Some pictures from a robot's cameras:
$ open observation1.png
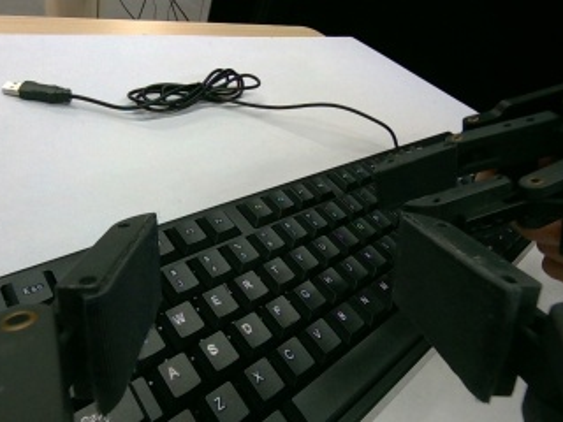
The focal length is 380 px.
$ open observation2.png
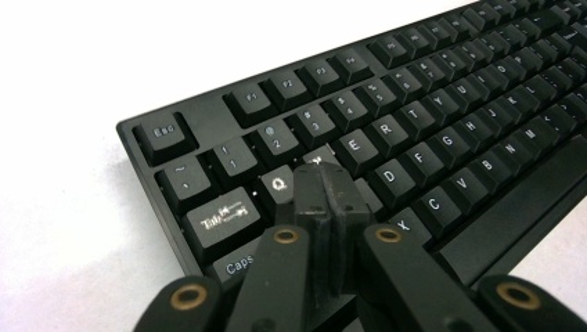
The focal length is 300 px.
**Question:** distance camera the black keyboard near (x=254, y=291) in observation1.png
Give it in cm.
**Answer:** 18.2 cm

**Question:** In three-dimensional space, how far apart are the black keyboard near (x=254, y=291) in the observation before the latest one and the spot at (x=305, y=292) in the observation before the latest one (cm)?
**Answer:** 2.7 cm

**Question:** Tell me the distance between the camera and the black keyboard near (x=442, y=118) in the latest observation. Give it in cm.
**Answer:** 14.4 cm

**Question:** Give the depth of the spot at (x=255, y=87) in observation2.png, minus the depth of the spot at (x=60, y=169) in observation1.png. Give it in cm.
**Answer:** -9.6 cm

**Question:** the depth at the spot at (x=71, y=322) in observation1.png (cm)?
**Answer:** 6.7 cm

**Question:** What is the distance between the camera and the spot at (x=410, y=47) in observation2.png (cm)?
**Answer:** 16.4 cm

